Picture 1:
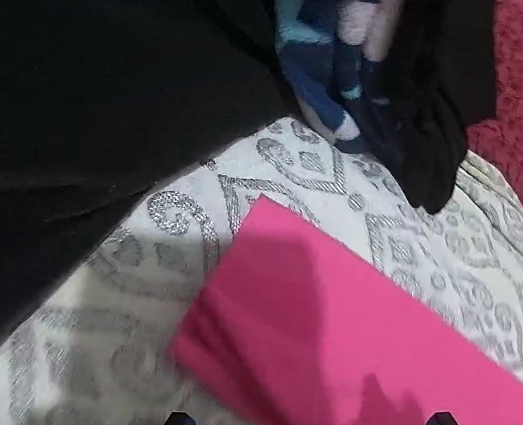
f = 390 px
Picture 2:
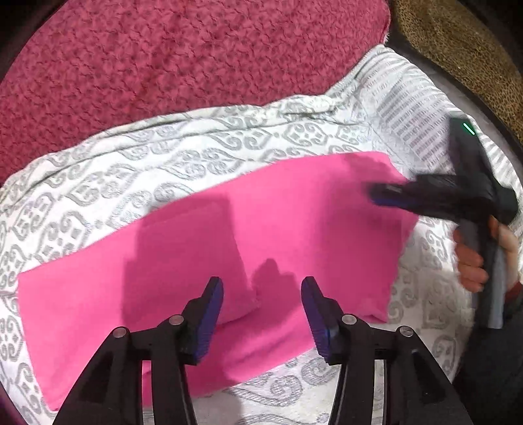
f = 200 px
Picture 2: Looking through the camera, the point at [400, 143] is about 35.0 centimeters away.
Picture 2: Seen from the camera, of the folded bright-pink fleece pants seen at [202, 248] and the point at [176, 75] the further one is the point at [176, 75].
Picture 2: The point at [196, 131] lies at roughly 26.2 centimeters from the camera.
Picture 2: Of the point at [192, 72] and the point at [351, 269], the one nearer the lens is the point at [351, 269].
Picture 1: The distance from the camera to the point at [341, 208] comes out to 23.2 centimeters.
